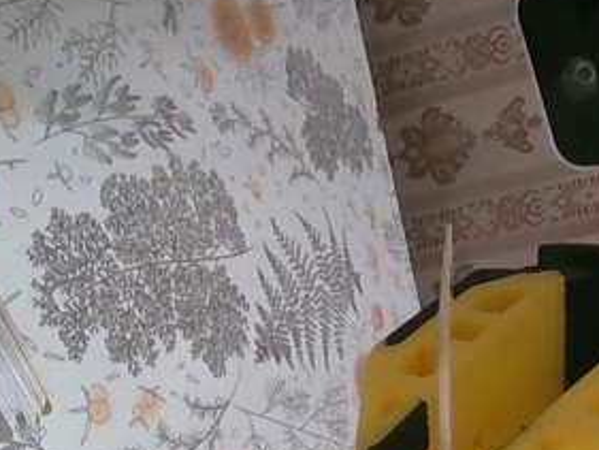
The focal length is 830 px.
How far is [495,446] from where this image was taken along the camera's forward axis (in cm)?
14.8

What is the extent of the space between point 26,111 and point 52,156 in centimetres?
1.9

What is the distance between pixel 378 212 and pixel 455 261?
0.397ft

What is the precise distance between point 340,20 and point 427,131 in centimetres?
13.8

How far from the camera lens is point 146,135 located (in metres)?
0.400

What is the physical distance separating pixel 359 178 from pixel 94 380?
326mm

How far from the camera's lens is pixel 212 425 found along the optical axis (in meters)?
0.391

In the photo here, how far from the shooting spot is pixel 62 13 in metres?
0.369

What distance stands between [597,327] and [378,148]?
50.4cm

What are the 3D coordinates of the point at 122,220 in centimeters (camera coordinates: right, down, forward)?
(-7.4, -0.1, 37.1)

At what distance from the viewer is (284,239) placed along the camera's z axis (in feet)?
1.624

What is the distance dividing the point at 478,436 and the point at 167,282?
0.853 feet

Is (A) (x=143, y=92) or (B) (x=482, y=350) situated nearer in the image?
(B) (x=482, y=350)

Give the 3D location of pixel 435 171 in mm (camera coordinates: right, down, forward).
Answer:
(121, -47, 733)

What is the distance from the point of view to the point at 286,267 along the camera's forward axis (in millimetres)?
490

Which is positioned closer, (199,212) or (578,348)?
(578,348)

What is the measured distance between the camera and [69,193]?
34.6 centimetres

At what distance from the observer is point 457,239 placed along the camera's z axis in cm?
72.3

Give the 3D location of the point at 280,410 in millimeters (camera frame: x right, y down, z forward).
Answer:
(-10, 100, 448)

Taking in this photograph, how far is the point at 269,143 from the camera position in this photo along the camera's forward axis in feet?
1.658

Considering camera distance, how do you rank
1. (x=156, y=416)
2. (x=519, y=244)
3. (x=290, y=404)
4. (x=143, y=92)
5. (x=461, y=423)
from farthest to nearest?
(x=519, y=244) → (x=290, y=404) → (x=143, y=92) → (x=156, y=416) → (x=461, y=423)

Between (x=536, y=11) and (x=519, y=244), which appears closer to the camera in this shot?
(x=536, y=11)

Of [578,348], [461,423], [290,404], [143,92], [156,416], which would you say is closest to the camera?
[461,423]
